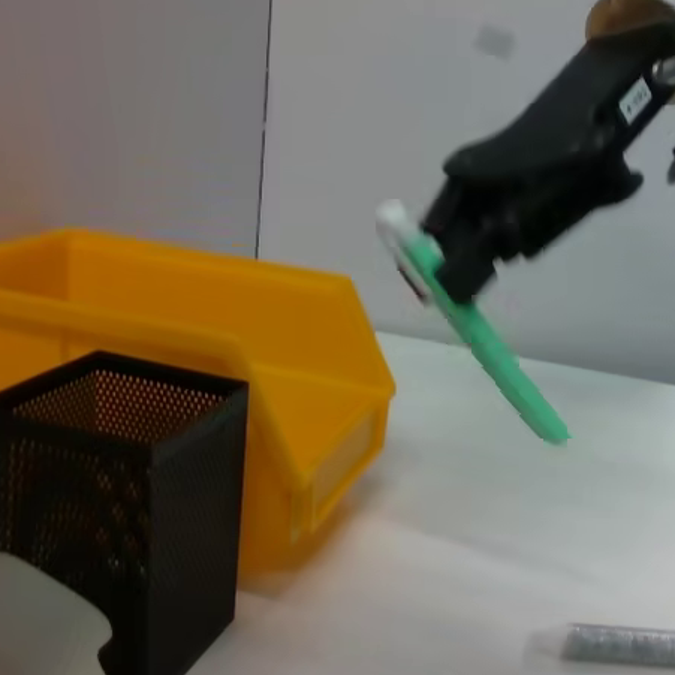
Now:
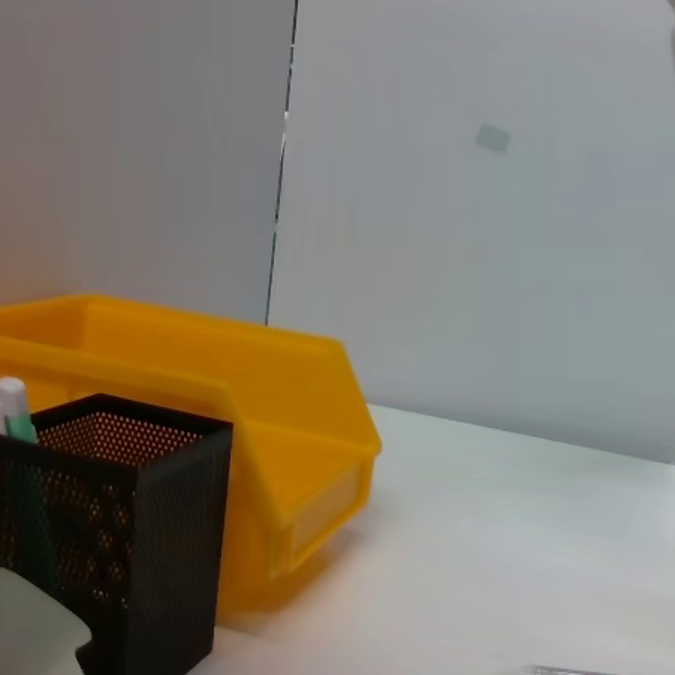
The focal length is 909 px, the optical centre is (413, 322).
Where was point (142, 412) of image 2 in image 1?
[147, 370]
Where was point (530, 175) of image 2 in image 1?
[536, 85]
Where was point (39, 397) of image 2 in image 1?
[31, 353]
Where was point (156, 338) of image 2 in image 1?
[149, 277]
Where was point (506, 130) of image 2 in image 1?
[510, 36]
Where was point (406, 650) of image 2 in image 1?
[437, 607]
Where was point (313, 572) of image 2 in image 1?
[331, 522]
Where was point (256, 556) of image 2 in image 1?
[276, 517]
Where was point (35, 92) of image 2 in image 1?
[0, 6]
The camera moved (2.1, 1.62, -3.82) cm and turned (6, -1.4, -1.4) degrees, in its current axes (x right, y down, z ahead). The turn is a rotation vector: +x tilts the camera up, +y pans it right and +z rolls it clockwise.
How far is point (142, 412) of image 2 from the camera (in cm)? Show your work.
Match in image 1: (147, 370)
Lens distortion: small
With the camera's turn undone = (147, 370) rotated by (-6, 1.4, 1.4) degrees = (166, 459)
Shift in y = 459 - 412 = 47 px
Pixels from centre = 459 - 322 = 137 px
Depth = (focal length × move down - pixels from centre × move ahead) / shift = (909 × 1.62 - 137 × (-3.82)) / 47 = (1472.58 - (-523.34)) / 47 = 1995.92 / 47 = 42.5 cm
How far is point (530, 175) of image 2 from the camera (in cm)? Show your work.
Match in image 1: (536, 85)
Lens distortion: small
With the camera's turn undone = (536, 85) rotated by (-6, 1.4, 1.4) degrees = (560, 187)
Shift in x = 560 - 530 = 30 px
Pixels from centre = 560 - 413 = 147 px
Depth = (focal length × move right - pixels from centre × move ahead) / shift = (909 × 2.1 - 147 × (-3.82)) / 30 = (1908.9 - (-561.54)) / 30 = 2470.44 / 30 = 82.3 cm
